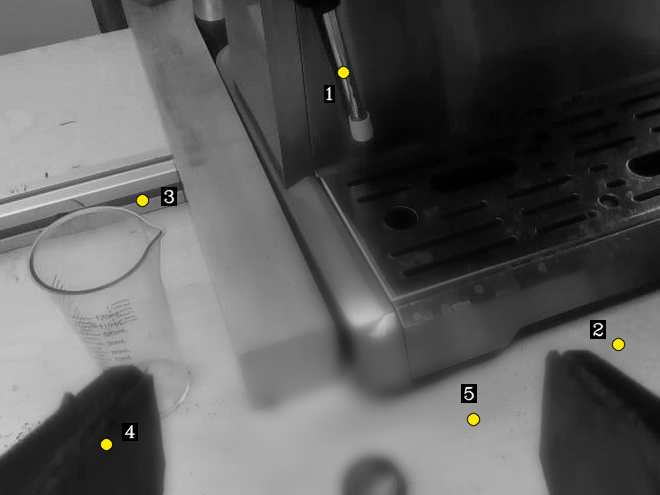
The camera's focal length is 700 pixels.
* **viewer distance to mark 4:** 10 cm.
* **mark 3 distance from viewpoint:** 49 cm.
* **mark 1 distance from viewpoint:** 38 cm.
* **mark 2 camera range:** 39 cm.
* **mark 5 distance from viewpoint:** 36 cm.
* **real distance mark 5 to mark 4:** 30 cm.
